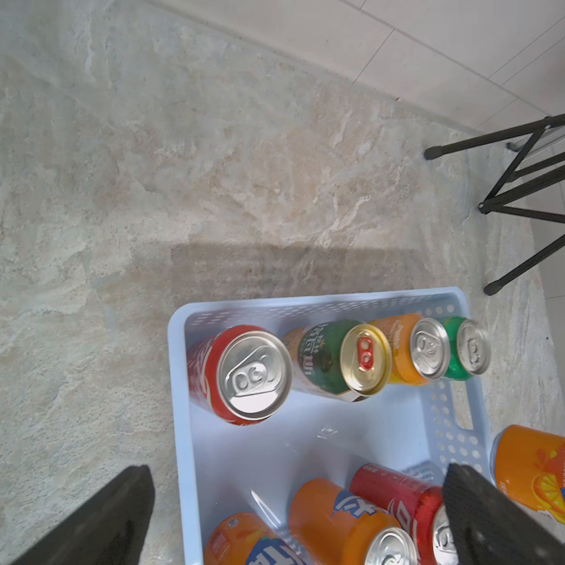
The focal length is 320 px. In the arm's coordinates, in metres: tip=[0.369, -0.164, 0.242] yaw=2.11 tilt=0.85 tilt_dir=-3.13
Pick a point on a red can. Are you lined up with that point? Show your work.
Red can: pixel (239, 363)
Spot straight below the gripper: (176, 412)
Gap right in the image ≈ 0.017 m
Gap up in the image ≈ 0.036 m
Image right, in the arm's axes = (cos(yaw), sin(yaw)) = (cos(2.11), sin(2.11)) = (-0.513, 0.858)
Image up, in the arm's axes = (-sin(yaw), cos(yaw)) = (-0.858, -0.513)
Move = gap right * image right + gap up * image up = 0.017 * (-0.513, 0.858) + 0.036 * (-0.858, -0.513) = (-0.040, -0.004) m
Target = tip + move = (0.369, -0.164) + (-0.040, -0.004) = (0.329, -0.168) m
Length of the move = sqrt((-0.040)^2 + (-0.004)^2) = 0.040 m
Lined up (within 0.02 m)? 0.040 >= 0.02, so no
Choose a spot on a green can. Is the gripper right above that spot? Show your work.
Green can: pixel (468, 338)
Spot straight below the gripper: (176, 412)
Gap right in the image ≈ 0.256 m
Gap up in the image ≈ 0.064 m
Image right, in the arm's axes = (cos(yaw), sin(yaw)) = (cos(2.11), sin(2.11)) = (-0.513, 0.858)
Image up, in the arm's axes = (-sin(yaw), cos(yaw)) = (-0.858, -0.513)
Move = gap right * image right + gap up * image up = 0.256 * (-0.513, 0.858) + 0.064 * (-0.858, -0.513) = (-0.186, 0.187) m
Target = tip + move = (0.369, -0.164) + (-0.186, 0.187) = (0.183, 0.023) m
Length of the move = sqrt((-0.186)^2 + 0.187^2) = 0.264 m
Lined up (within 0.02 m)? 0.264 >= 0.02, so no
